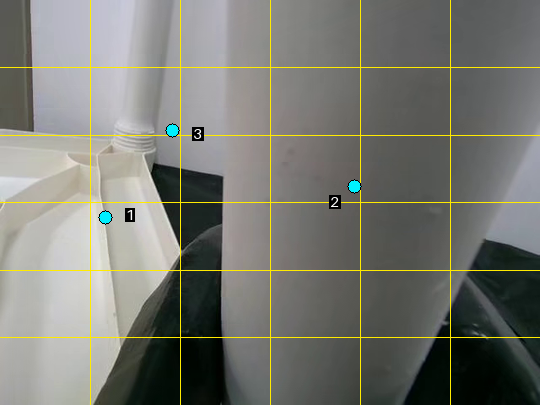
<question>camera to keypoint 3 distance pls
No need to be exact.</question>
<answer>Close to 52 cm.</answer>
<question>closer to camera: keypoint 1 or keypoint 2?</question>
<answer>Keypoint 2 is nearer the lens.</answer>
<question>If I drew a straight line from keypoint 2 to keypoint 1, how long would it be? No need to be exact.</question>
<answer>About 36 cm.</answer>
